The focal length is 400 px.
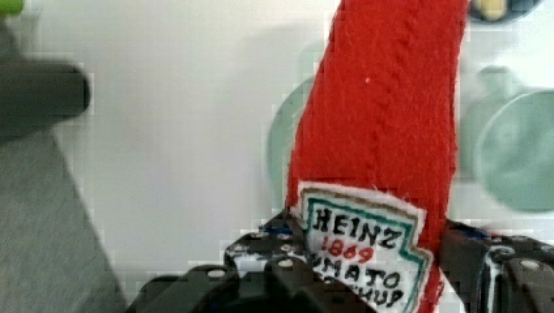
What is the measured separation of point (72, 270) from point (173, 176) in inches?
5.22

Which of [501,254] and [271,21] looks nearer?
[501,254]

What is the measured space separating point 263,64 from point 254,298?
361 mm

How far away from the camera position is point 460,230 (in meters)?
0.14

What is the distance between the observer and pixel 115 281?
408 millimetres

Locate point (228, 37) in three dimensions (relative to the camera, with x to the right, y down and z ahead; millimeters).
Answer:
(-60, -125, 438)

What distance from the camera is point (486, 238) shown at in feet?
0.44

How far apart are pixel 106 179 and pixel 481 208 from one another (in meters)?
0.40

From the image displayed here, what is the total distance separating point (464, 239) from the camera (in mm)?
133

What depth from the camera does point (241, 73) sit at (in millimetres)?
438

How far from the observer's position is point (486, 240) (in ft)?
0.43

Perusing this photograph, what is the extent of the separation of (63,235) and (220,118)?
19.6 cm

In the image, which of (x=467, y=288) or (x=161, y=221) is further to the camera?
(x=161, y=221)

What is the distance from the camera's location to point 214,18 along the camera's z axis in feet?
1.43

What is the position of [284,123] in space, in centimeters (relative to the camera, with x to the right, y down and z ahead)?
(0.1, -3.2, 43.7)

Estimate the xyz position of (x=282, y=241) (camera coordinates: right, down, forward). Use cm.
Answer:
(0.0, 2.8, 12.6)

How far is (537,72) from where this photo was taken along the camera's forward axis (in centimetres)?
43.9

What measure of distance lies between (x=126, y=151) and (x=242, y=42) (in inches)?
6.75

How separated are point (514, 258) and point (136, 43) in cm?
41.5

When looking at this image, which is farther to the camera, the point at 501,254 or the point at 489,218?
the point at 489,218

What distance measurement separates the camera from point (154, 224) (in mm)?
420
